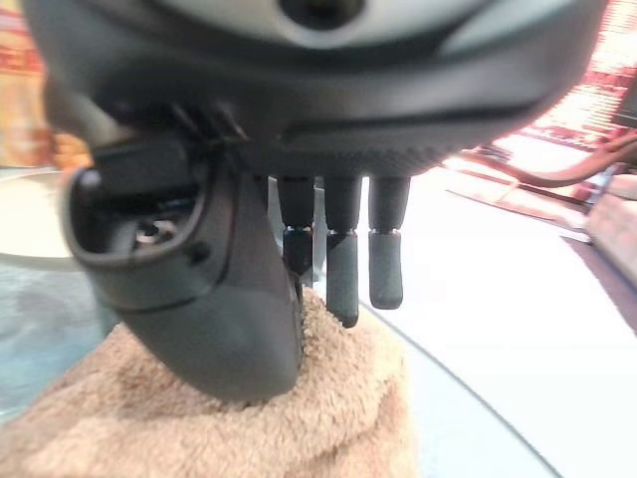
Q1. What's the z-distance of the surface at column 193, row 30 from the camera in millimetres? Just the number.
A1. 42

Q2. What's the z-distance of the surface at column 380, row 216 from the camera in millimetres? Just the number.
A2. 124

Q3. What's the z-distance of the surface at column 263, row 257 from the camera in millimetres? Just the number.
A3. 70

